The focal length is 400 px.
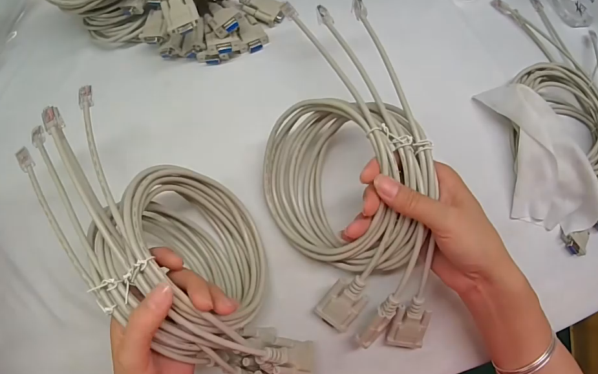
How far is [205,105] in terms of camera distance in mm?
411

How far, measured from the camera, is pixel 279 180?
36.8 cm

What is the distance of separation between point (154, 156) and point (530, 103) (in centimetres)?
40.0

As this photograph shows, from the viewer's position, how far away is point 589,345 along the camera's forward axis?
86.2cm

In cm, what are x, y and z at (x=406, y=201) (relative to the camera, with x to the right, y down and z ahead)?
(7.8, 0.9, 28.1)

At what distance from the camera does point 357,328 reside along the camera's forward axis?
339mm

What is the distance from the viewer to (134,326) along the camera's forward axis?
8.65 inches

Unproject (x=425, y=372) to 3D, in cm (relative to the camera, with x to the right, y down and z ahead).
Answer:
(12.5, 16.7, 33.2)

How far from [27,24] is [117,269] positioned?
452 mm

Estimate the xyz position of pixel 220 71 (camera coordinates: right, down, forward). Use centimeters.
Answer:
(-8.1, -12.7, 41.8)

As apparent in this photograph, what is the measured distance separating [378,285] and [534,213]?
187mm

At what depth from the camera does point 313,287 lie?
350mm

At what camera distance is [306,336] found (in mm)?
340

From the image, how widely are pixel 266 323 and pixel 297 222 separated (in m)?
0.095

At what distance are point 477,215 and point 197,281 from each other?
0.672 ft

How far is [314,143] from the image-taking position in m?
0.360

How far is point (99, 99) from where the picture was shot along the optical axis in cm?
42.4
